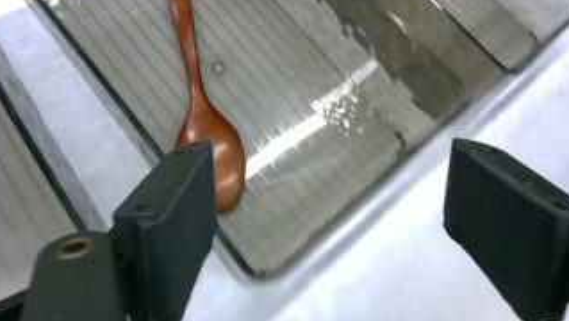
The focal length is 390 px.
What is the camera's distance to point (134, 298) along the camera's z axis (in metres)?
0.071

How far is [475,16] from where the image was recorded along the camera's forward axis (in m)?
0.334

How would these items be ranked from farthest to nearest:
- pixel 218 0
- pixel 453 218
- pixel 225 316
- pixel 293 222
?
pixel 218 0, pixel 293 222, pixel 225 316, pixel 453 218

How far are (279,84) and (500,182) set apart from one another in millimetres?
211

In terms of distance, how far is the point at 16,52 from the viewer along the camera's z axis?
0.824 ft

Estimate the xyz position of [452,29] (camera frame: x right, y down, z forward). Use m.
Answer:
(0.103, -0.080, 0.228)

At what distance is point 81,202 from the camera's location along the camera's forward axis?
199 mm

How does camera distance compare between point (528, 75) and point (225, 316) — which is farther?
point (528, 75)

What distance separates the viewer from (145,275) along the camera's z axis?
0.226 feet

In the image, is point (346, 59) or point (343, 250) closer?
point (343, 250)

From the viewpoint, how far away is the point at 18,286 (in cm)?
20.8

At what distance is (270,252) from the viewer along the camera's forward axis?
0.773 ft

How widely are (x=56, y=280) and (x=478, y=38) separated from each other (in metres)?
0.358

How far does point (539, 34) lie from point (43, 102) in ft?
1.304

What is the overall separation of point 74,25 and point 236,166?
151 millimetres

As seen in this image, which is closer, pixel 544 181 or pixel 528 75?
pixel 544 181

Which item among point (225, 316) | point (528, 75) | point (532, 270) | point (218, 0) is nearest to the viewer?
point (532, 270)

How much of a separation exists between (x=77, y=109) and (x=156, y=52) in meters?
0.063

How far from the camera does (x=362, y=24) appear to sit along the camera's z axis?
1.008 feet

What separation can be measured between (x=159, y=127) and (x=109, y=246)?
0.631 feet

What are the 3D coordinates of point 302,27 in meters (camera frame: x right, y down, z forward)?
(0.014, -0.104, 0.297)

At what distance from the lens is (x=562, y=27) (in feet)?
0.967

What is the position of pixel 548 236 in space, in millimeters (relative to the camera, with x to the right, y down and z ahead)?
(47, 14, 67)
